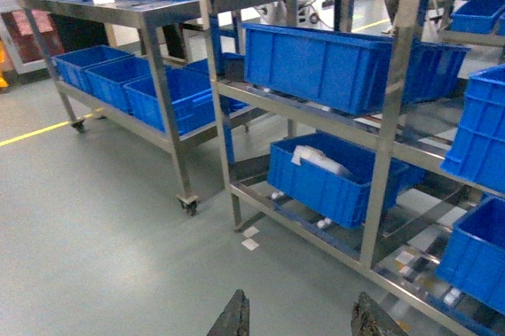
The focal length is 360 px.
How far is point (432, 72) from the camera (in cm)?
111.6
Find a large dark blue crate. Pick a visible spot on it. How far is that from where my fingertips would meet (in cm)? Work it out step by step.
Where the fingertips would meet: pixel (289, 290), depth ≈ 10.1 cm
Large dark blue crate: pixel (493, 153), depth ≈ 55.8 cm
Ahead = object depth - fingertip depth = 55.8 - 10.1 = 45.7 cm
Right of the fingertips ≈ 36.3 cm
Down from the fingertips ≈ -11.3 cm
Distance = sqrt(ahead^2 + right^2 + down^2) = sqrt(45.7^2 + 36.3^2 + (-11.3)^2) = 59.4 cm
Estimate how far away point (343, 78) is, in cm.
88.0
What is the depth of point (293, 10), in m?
1.64
